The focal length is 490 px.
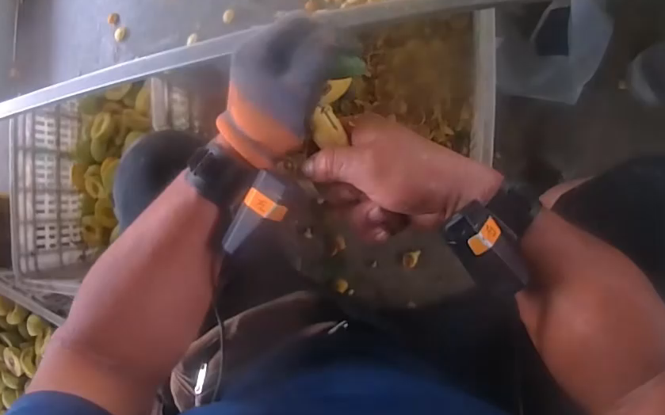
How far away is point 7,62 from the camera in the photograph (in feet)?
1.956

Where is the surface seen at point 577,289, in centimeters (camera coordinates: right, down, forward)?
(17.4, 6.1, 31.2)

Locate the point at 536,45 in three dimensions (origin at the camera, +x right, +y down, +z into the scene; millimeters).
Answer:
(374, -279, 791)

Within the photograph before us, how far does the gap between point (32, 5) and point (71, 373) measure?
1.912 feet

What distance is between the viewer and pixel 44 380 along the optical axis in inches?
11.61

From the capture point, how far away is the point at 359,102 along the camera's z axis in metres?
0.837

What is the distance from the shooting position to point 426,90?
834mm

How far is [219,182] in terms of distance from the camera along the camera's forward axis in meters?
0.371

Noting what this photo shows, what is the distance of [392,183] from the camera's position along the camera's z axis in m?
0.347

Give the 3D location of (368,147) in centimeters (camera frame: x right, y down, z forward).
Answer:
(2.6, -4.2, 34.9)

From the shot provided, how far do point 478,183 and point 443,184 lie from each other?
0.028m

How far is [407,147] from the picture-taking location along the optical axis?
0.352 m

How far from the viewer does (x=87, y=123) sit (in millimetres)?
930

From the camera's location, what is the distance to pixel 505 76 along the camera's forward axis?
851mm
